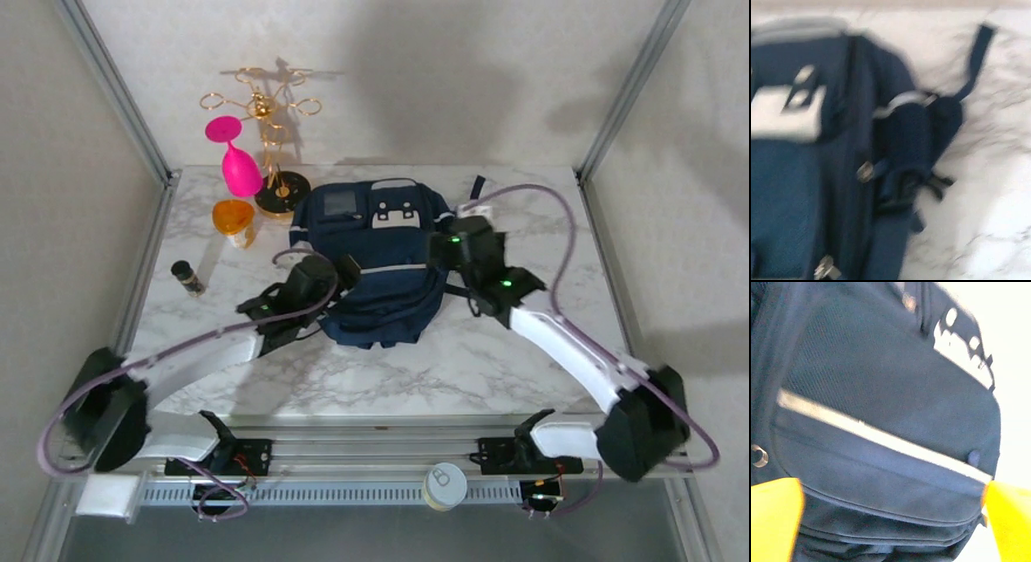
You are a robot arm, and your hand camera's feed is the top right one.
1. Out of the side strap at <972, 61> and the spot at <870, 96>, which one is the farther away?
The side strap at <972, 61>.
2. Which of these two is further from the camera: the spot at <841, 70>, the spot at <944, 89>?
The spot at <944, 89>.
3. The spot at <769, 67> is it farther from camera than the spot at <895, 26>? (yes/no)
No.
4. For the log: distance between the spot at <769, 67> and the side strap at <972, 61>? No need to be exact.
Approx. 0.26 metres.
5. Compute the depth of the spot at <875, 8> in camera coordinates. No need to be exact.
Approx. 0.50 metres.
6. Please report the distance between the lens and the spot at <1023, 238>. No need to be exact.
Approx. 0.31 metres.
